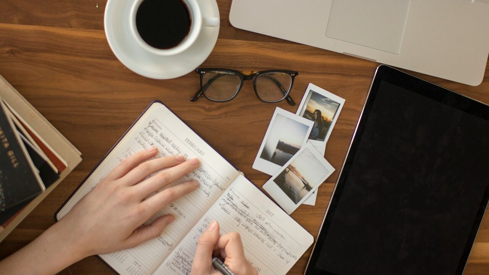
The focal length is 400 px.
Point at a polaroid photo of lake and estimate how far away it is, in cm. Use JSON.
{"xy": [298, 178], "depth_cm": 54.0}
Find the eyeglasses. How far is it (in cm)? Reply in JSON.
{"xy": [234, 83], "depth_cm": 52.2}
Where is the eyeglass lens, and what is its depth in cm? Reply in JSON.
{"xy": [220, 85], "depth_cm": 51.9}
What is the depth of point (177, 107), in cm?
51.9
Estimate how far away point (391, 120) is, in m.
0.532
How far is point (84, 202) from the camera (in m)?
0.490
